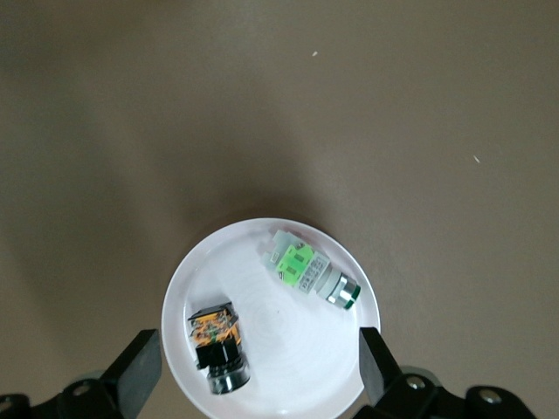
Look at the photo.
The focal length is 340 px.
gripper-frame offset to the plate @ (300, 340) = right by 3 cm / down by 7 cm / forward by 12 cm
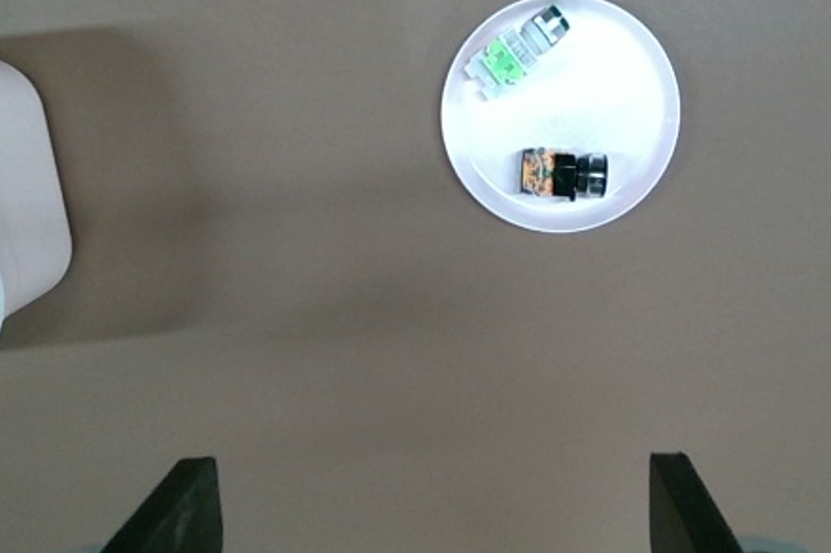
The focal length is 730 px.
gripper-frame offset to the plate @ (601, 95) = right by 11 cm / up by 10 cm / forward by 42 cm
